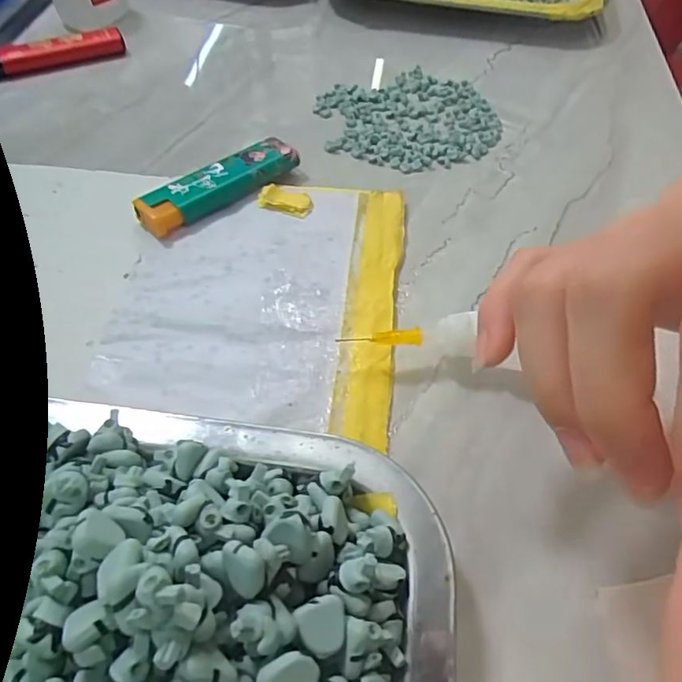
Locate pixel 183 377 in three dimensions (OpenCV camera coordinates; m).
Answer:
(-0.057, 0.013, 0.208)

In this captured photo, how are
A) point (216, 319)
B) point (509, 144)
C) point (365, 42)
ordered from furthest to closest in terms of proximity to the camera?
point (365, 42)
point (509, 144)
point (216, 319)

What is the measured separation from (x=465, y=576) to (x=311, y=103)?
0.836 feet

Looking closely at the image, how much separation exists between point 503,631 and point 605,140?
25.4cm

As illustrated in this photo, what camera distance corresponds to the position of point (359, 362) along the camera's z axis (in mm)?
215

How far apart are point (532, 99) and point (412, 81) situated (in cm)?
7.0

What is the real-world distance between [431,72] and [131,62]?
0.181 m

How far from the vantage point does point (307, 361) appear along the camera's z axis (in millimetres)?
215

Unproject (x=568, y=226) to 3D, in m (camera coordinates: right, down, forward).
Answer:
(0.105, -0.053, 0.267)

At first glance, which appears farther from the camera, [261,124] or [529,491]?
[261,124]

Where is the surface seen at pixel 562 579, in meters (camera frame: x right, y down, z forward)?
(0.066, 0.071, 0.174)

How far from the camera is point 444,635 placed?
14.7 cm

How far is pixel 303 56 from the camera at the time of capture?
1.157ft

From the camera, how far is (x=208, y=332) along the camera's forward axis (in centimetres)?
22.0

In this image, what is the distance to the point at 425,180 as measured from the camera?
11.24 inches

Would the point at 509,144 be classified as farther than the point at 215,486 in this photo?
Yes

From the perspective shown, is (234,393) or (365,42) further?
(365,42)

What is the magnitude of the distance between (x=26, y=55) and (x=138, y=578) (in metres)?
0.339

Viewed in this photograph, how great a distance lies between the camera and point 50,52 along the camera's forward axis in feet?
1.111

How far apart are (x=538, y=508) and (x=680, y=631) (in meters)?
0.079

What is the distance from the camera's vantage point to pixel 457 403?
210 millimetres

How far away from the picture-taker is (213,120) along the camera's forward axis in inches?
12.19

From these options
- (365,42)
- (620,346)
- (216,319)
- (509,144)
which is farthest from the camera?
(365,42)
